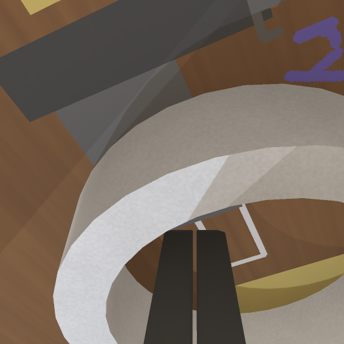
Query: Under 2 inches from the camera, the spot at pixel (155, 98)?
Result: no
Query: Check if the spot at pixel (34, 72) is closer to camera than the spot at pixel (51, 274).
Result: yes
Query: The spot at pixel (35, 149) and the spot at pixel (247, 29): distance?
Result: roughly 2.1 inches
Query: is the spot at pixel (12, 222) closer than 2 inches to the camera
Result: no
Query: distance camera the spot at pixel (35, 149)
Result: roughly 3.5 inches
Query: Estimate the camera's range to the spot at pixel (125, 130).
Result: roughly 3.3 inches
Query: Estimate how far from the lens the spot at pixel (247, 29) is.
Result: roughly 2.8 inches
